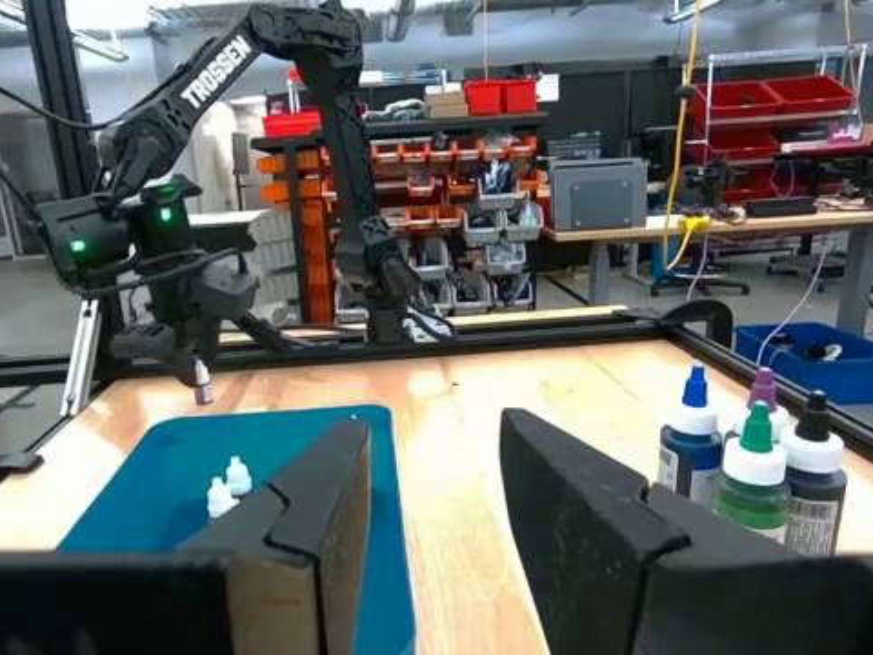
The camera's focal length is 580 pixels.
Q: Would a person facing the camera see the white cap at <237, 470> to the left of the bottle at <753, 488>?
A: No.
Q: Using a heat-style depth colormap where near is light and far is dark, would the bottle at <753, 488> or the white cap at <237, 470> be the lighter patch? Answer the white cap at <237, 470> or the bottle at <753, 488>.
A: The bottle.
Q: When the wrist drifts right in the image from above the bottle at <753, 488>, is it going toward or away from the white cap at <237, 470>?
A: Away from.
Q: Which wording, farther from or closer to, turns 'the bottle at <753, 488> is ___ the lens than the white cap at <237, 470>' into an incorrect statement?
A: Farther from.
